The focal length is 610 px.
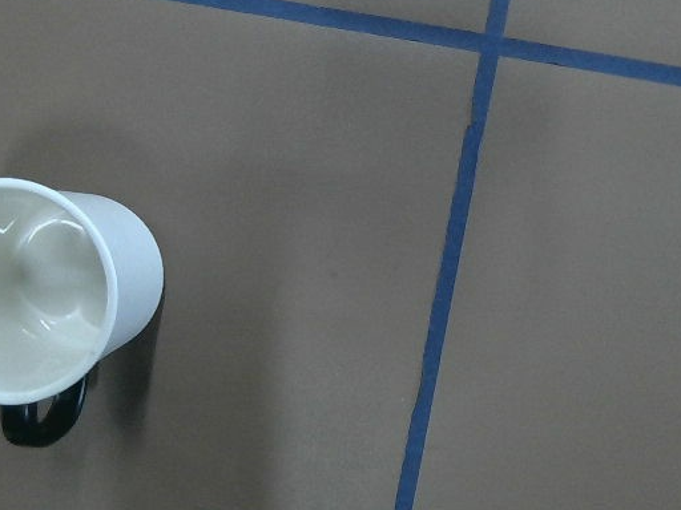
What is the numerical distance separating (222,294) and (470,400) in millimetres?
150

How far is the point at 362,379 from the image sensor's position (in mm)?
345

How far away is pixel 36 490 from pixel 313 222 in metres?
0.221

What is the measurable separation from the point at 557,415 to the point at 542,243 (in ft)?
0.317

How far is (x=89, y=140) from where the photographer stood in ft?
1.103

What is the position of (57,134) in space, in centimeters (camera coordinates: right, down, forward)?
(-15.6, -6.6, 33.6)

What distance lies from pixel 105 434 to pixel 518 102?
295 mm

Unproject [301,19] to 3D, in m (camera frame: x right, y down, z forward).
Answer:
(-0.021, -0.127, 0.331)

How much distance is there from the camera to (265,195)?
1.109 feet

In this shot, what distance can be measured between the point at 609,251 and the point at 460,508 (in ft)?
0.544

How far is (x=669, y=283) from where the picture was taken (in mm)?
341

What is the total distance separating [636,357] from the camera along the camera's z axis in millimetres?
344

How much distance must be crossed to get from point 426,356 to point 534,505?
10.5 centimetres

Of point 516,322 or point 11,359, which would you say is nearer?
point 11,359

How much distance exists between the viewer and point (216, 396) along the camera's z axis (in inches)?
13.60

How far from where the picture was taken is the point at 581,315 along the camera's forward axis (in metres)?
0.342

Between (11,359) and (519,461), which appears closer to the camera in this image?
(11,359)

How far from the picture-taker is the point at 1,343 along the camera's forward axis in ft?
0.982

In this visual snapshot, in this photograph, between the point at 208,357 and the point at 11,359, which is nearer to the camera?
the point at 11,359

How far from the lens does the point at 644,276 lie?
34.1 centimetres

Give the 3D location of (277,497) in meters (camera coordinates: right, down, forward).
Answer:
(-0.036, 0.138, 0.349)
